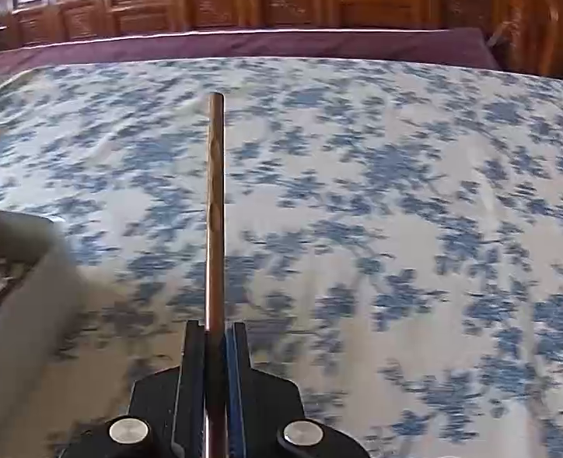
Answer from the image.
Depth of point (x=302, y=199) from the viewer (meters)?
The camera is 0.384 meters from point (x=302, y=199).

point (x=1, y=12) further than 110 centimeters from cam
yep

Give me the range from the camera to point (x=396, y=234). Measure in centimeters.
About 34.3 centimeters.

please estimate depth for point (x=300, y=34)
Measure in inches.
Somewhere near 45.0 inches.

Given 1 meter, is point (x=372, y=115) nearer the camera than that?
yep

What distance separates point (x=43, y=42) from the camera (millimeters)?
About 1466 millimeters.

